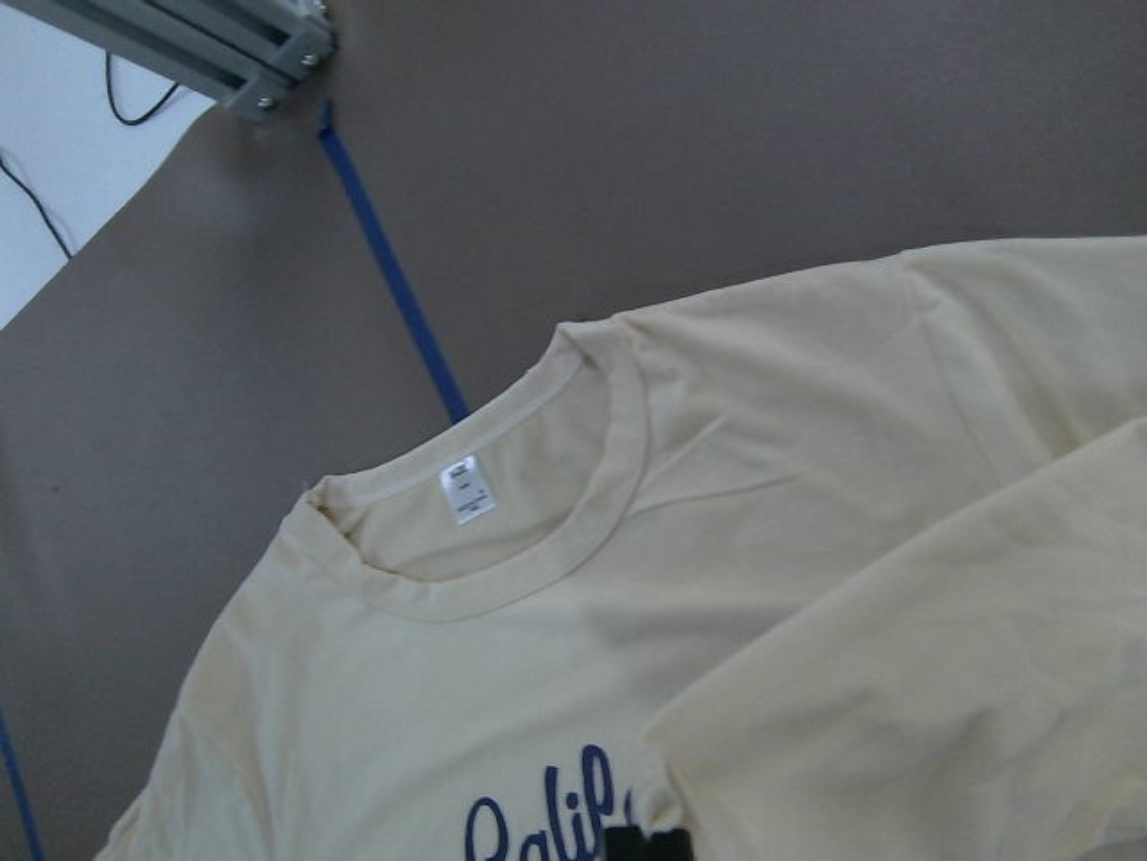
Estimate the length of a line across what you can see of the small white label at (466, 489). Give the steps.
Physical span ≈ 2.6 cm
Edges: (454, 462), (477, 515)
Span in the image = √((477 - 454)² + (515 - 462)²) = 58 px
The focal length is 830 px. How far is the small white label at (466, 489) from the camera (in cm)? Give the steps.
Distance = focal length · physical span / span in the image = 830 · 2.6 / 58 = 37.2 cm
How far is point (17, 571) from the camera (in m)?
0.519
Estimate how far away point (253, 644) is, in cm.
42.1
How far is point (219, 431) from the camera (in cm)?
44.3
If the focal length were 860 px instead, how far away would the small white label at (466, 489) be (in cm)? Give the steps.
Distance = focal length · physical span / span in the image = 860 · 2.6 / 58 = 38.6 cm
